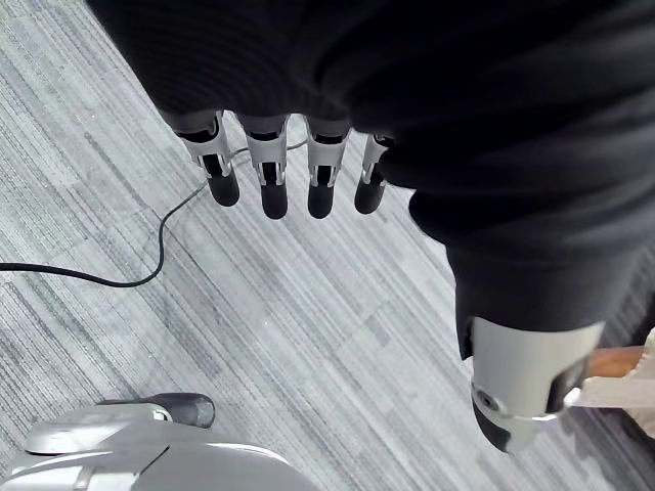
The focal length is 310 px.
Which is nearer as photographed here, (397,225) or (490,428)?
(490,428)

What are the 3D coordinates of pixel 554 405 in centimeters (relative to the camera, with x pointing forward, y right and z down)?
(7.4, 5.2, 3.6)

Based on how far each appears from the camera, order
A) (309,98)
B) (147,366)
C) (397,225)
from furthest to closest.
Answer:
(397,225), (147,366), (309,98)

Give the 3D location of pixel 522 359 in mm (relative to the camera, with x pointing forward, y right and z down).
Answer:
(68, 41, 23)

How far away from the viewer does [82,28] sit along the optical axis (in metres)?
0.674

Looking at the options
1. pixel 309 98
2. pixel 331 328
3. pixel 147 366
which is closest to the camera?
pixel 309 98

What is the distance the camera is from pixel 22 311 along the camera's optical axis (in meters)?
0.504

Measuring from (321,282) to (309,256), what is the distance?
0.064 metres

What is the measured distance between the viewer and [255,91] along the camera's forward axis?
3.08 inches

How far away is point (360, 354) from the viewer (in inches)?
25.72

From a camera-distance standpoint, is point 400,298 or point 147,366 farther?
point 400,298

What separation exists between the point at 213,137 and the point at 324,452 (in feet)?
2.033

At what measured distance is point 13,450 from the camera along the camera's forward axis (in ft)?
1.474

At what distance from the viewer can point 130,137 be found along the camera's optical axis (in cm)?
64.4

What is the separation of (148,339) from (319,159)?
0.543 meters

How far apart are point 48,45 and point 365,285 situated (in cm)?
84.6

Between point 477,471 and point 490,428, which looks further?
point 477,471

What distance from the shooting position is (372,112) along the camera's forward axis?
0.199 feet

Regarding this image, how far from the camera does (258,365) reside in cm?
58.2

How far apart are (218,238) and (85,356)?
0.287 metres

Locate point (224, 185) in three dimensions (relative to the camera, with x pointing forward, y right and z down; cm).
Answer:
(16.3, -5.8, -3.7)

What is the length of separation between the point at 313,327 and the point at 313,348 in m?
0.040

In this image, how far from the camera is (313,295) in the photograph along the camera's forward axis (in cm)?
65.1
